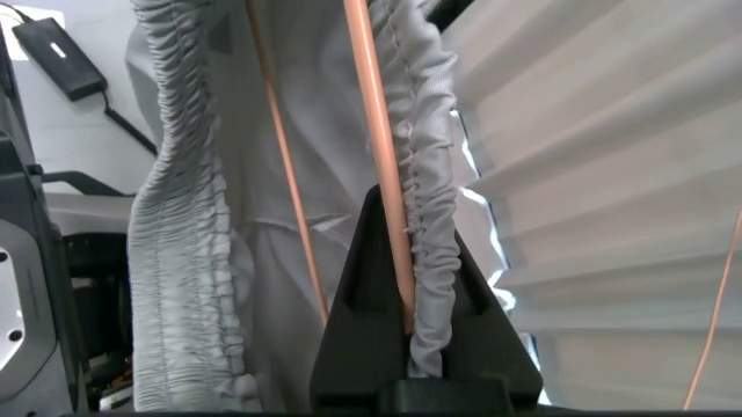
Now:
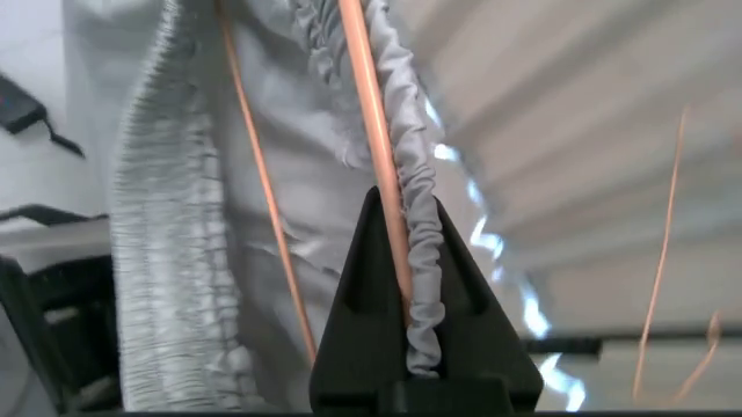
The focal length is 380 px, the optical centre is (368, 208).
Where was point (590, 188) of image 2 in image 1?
[620, 259]
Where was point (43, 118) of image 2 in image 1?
[102, 91]
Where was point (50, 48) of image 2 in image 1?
[123, 28]
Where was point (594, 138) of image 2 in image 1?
[632, 209]
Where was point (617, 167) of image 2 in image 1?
[652, 243]
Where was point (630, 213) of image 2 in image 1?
[658, 293]
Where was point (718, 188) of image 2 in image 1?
out of view
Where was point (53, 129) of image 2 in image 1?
[109, 102]
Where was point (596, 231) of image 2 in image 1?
[619, 304]
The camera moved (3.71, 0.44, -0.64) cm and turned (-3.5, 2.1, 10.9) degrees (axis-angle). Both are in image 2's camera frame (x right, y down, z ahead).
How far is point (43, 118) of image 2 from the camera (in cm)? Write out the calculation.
Same point in image 1: (102, 91)
Lens distortion: small
Without the rotation = (102, 91) rotated by (3.5, -2.1, -10.9) degrees = (55, 118)
Shift in x = 55 - 43 = 12 px
Pixels from centre = 55 - 368 = -313 px
Depth = (focal length * move right - pixels from centre * move ahead) / shift = (380 * 3.71 - (-313) * (-0.64)) / 12 = (1409.8 - 200.32) / 12 = 1209.48 / 12 = 100.8 cm
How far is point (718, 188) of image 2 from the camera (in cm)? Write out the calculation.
Same point in image 1: out of view, so can't triangulate
Depth ≈ 95.7 cm
